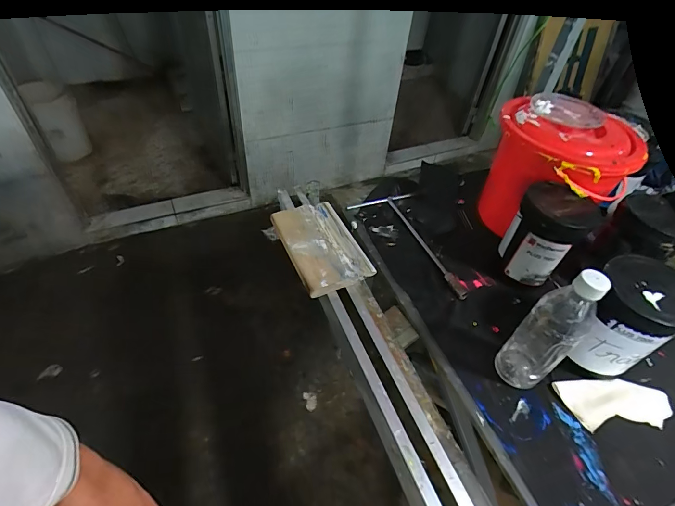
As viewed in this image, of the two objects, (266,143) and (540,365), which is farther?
(266,143)

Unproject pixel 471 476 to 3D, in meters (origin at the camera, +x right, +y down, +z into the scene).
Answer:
(0.161, 0.269, 0.437)

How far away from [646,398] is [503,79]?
64.96 inches

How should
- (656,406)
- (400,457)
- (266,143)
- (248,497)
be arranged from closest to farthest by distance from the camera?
(400,457)
(656,406)
(248,497)
(266,143)

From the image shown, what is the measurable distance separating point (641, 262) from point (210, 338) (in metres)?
1.30

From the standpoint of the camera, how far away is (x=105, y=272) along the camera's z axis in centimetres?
156.5

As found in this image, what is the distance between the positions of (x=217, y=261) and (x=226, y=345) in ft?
1.35

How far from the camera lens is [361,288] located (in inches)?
23.81

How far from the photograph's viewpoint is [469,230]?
689 millimetres

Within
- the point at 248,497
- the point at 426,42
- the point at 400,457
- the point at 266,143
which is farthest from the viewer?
the point at 426,42

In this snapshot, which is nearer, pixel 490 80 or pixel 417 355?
pixel 417 355

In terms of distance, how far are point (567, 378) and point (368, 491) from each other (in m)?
0.80

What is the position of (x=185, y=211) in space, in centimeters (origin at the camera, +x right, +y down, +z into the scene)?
(-73.4, -19.8, 176.0)

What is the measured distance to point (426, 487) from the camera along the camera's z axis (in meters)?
0.39

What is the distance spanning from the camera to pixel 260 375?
1295 millimetres

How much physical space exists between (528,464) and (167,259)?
1.58 m

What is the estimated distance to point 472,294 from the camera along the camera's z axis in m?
0.60

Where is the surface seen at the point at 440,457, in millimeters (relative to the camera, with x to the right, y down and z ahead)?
(118, 235, 418)

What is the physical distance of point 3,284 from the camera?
140.3 centimetres

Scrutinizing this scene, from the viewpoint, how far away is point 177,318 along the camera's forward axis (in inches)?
57.39

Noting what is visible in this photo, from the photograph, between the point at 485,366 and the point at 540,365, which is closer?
the point at 540,365

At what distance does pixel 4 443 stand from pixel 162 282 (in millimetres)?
1465

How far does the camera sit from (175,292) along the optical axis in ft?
5.09
